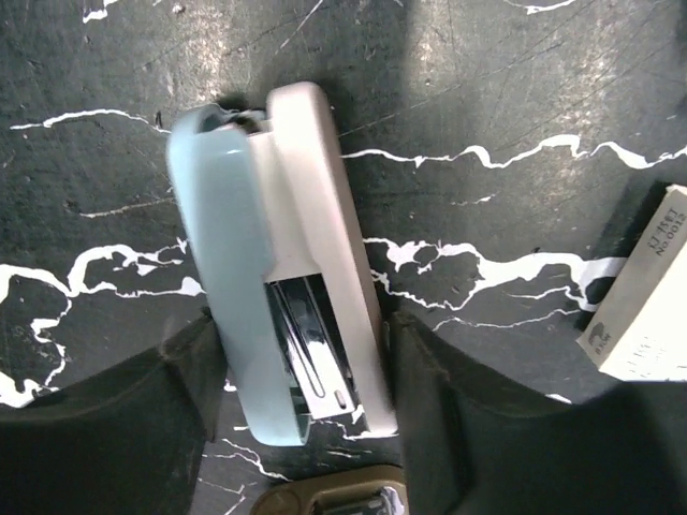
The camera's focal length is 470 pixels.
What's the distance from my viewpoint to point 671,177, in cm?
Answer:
13.1
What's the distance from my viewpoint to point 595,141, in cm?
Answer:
12.7
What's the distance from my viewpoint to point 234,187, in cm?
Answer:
10.6
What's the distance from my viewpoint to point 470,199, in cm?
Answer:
13.5
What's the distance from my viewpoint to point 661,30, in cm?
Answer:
11.5
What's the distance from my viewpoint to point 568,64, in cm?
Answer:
11.9
